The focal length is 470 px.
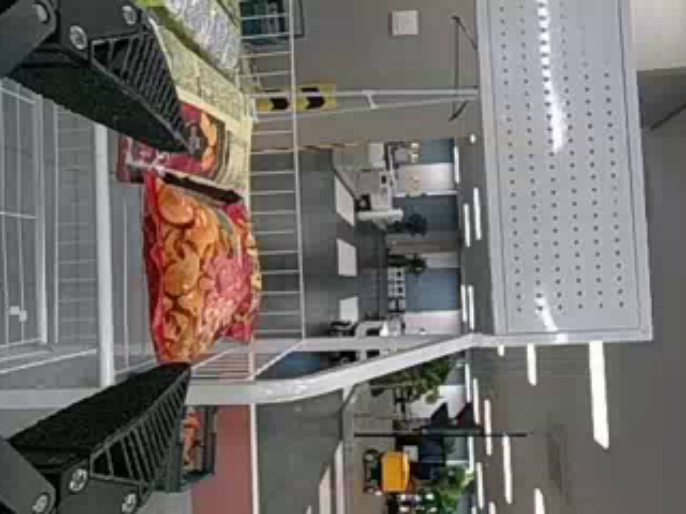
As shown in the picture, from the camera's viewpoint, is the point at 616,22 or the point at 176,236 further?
the point at 616,22

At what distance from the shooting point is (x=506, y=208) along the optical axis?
22.87 inches

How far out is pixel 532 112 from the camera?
0.576 metres

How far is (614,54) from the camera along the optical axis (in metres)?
0.568

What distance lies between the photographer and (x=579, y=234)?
1.872 feet

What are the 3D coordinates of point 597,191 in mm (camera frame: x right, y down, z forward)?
(321, -83, 568)

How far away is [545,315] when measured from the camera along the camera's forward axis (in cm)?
57.4

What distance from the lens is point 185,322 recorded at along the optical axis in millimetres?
385

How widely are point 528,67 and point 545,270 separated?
0.260 metres

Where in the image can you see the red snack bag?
[191,266]

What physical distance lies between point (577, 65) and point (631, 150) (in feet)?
0.422

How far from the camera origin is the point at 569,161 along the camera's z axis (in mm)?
573

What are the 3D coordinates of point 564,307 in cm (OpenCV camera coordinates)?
(28.1, 6.4, 57.2)

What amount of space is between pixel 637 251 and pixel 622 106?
186mm

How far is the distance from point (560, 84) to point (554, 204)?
0.504ft

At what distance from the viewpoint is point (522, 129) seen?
22.76 inches
